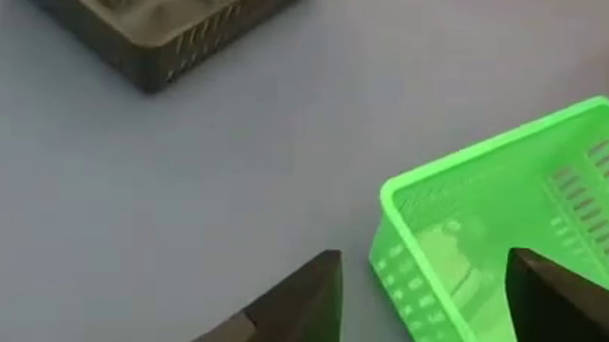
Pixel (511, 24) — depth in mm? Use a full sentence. The z-distance from the camera to pixel (511, 24) is 338 mm.
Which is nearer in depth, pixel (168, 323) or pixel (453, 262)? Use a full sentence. Comparing how far pixel (168, 323) and pixel (453, 262) are from the camera, the nearer is pixel (168, 323).
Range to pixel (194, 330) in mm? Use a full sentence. The distance between the lens and pixel (194, 330) is 195 mm.
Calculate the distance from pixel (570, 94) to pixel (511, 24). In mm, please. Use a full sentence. The straight-line distance between pixel (570, 94) and pixel (511, 24) is 66 mm.
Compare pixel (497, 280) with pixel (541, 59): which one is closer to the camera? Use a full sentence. Between pixel (541, 59) and pixel (497, 280), the nearer to the camera turns out to be pixel (497, 280).
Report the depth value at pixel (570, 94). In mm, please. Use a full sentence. Seen from the camera, pixel (570, 94) lies at a depth of 320 mm.
